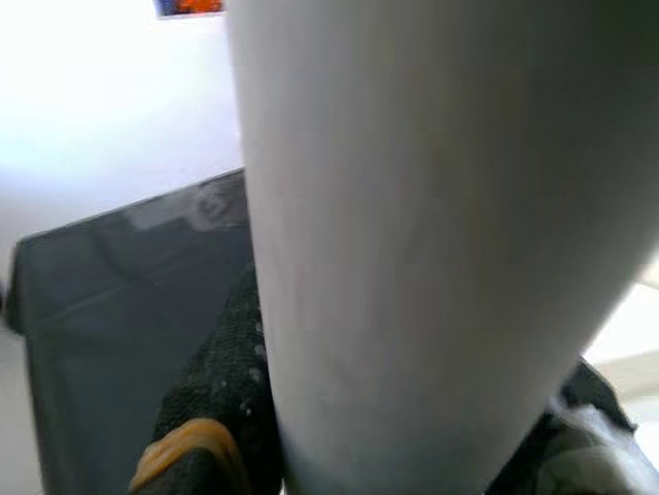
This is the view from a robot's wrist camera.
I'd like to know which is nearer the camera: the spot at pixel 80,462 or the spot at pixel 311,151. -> Looks like the spot at pixel 311,151.
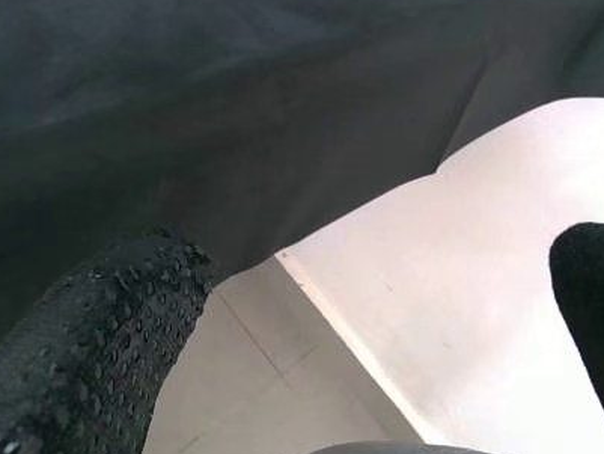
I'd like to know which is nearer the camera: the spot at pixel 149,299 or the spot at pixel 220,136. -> Looks like the spot at pixel 149,299.
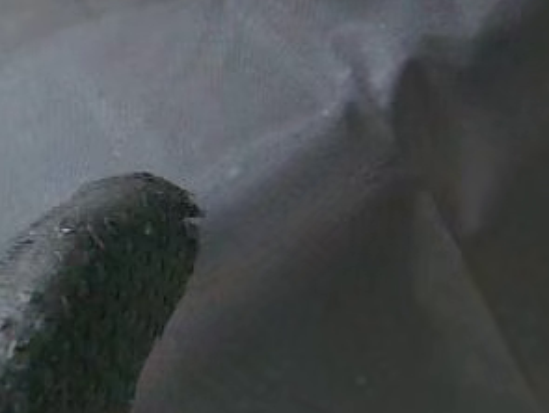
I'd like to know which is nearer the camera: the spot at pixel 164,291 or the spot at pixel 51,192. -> Looks like the spot at pixel 164,291.
